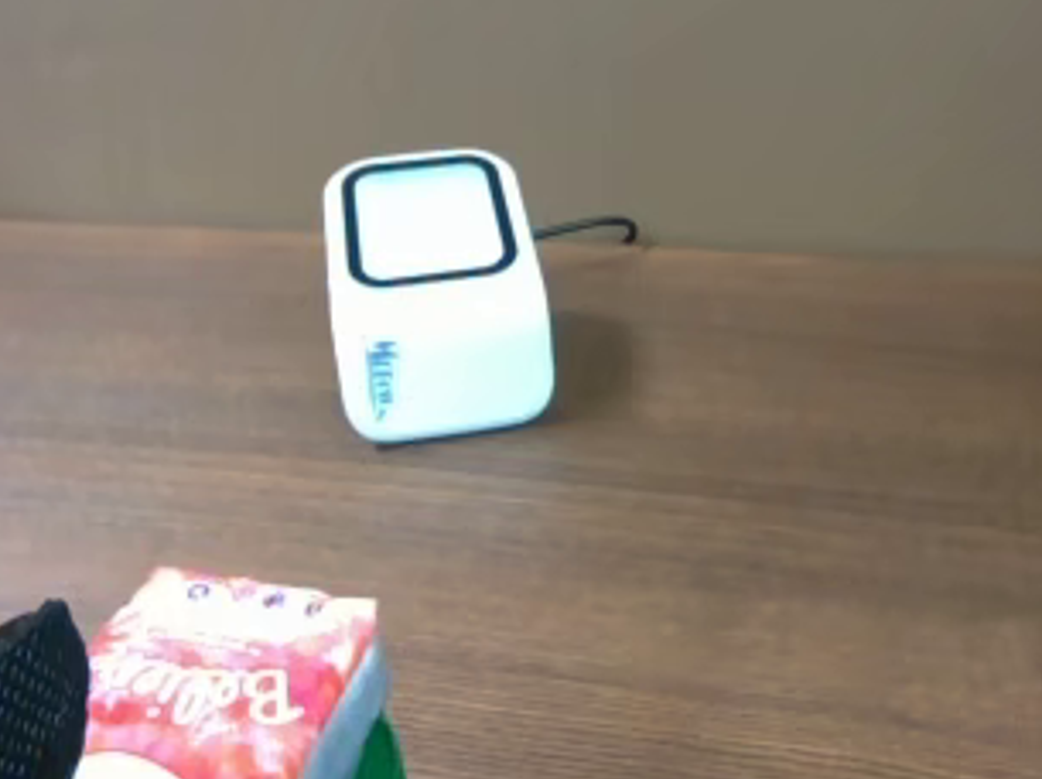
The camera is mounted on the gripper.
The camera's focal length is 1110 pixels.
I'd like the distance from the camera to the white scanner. Approx. 46.6 cm.
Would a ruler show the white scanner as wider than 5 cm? Yep.
